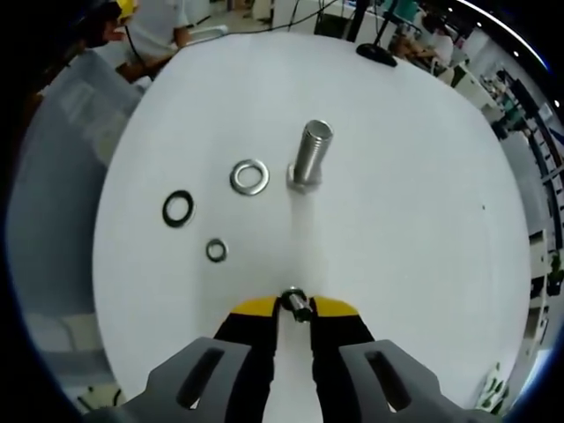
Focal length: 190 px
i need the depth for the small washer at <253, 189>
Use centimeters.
about 16 cm

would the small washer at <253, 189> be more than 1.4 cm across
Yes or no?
yes

